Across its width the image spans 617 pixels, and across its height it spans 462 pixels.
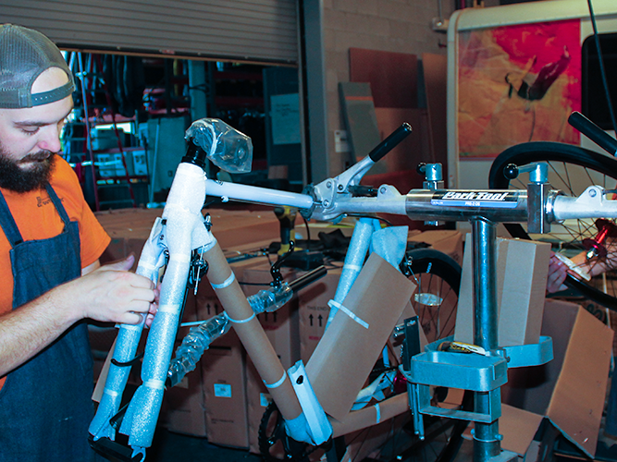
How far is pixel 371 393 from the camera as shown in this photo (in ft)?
6.39

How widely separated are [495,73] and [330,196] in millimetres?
3832

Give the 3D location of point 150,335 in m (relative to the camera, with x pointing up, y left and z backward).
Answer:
(-0.19, 0.29, -1.27)

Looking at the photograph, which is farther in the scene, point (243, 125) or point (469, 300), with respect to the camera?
point (243, 125)

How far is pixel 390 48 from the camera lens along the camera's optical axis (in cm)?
663

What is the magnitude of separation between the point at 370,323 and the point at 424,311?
101cm

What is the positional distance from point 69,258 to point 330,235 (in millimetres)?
1734

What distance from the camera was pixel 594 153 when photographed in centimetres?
171

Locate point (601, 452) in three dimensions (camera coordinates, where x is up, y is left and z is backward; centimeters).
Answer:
(-99, -131, -303)

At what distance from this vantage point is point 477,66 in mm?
5119

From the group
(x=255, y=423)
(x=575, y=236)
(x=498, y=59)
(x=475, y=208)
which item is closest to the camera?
(x=475, y=208)

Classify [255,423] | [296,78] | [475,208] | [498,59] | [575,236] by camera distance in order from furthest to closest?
[296,78] → [498,59] → [255,423] → [575,236] → [475,208]

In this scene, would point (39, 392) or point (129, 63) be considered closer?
point (39, 392)

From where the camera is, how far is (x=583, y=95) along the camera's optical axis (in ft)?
15.5

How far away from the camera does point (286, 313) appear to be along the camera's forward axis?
2959 mm

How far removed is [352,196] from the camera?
1.62 m

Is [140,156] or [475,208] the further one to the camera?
[140,156]

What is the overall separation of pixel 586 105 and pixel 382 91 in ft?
6.87

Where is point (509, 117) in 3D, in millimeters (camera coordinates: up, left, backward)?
(835, -1480, -5023)

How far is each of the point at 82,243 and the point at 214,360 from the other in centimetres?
156

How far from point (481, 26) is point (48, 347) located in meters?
4.39

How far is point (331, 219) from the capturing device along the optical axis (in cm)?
167

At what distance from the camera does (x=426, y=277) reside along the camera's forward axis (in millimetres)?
2392
